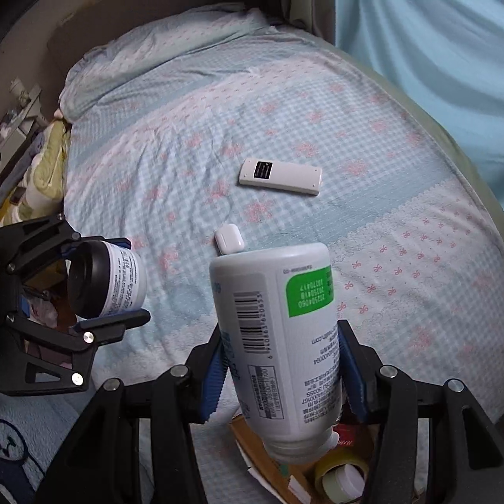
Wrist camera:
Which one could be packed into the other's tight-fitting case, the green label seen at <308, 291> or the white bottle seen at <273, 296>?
the green label
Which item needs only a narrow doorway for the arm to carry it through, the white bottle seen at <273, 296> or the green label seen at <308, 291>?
the green label
